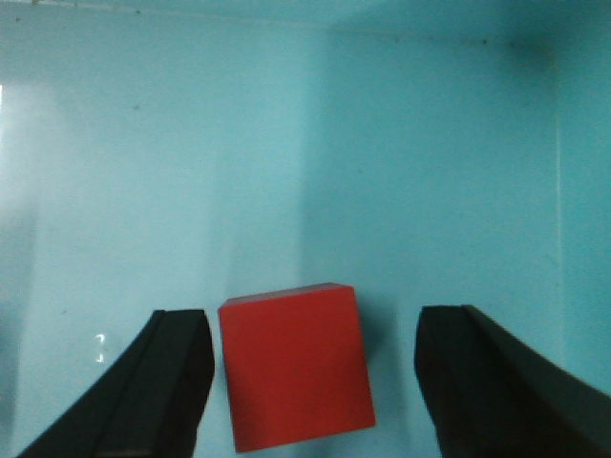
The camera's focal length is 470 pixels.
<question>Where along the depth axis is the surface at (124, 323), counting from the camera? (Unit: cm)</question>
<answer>14.6 cm.</answer>
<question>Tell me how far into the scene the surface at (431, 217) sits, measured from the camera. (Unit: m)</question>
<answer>0.162 m.</answer>
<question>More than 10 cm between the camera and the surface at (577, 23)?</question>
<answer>Yes.</answer>
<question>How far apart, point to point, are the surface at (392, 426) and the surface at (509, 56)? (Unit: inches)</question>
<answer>5.3 in.</answer>
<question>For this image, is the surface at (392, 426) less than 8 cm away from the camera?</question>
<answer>No.</answer>
